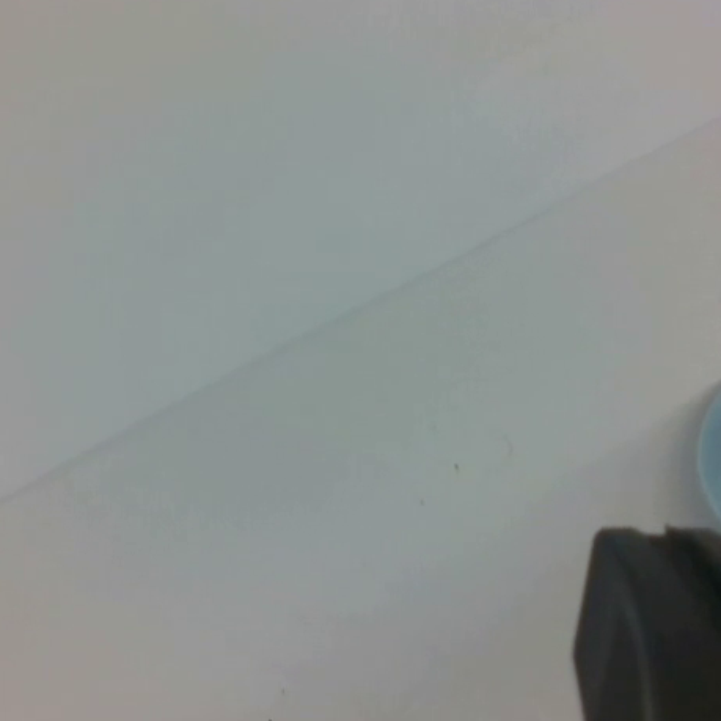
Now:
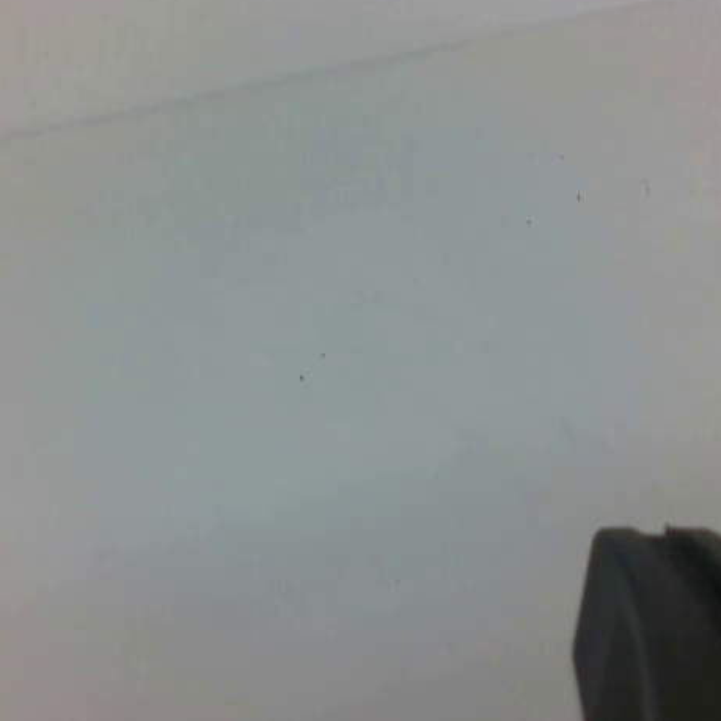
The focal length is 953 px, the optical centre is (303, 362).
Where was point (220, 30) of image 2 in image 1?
[127, 388]
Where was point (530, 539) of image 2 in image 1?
out of view
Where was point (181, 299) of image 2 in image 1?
[160, 670]
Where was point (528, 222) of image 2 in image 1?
[439, 507]
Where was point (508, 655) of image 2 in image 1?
out of view
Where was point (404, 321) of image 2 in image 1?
[362, 642]
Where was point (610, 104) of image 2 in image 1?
[475, 366]
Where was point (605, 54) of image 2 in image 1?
[457, 314]
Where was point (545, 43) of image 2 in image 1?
[405, 314]
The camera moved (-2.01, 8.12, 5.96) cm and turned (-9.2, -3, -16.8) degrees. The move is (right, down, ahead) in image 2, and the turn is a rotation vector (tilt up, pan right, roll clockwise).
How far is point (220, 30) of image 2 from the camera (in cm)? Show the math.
Match in image 1: (127, 388)
Lens distortion: small
Without the rotation = (127, 388) rotated by (9.2, 3, 16.8) degrees = (198, 192)
Parallax in y = 192 − 30 = 162 px
Pixels from centre = 192 − 362 = -170 px
Depth = (focal length × move down − pixels from centre × move ahead) / parallax = (953 × 8.12 − (-170) × 5.96) / 162 = (7738.36 − (-1013.2)) / 162 = 8751.56 / 162 = 54.0 cm
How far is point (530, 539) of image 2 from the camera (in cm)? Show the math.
Match in image 1: out of view, so can't triangulate
Depth by eye ≈ 30.8 cm
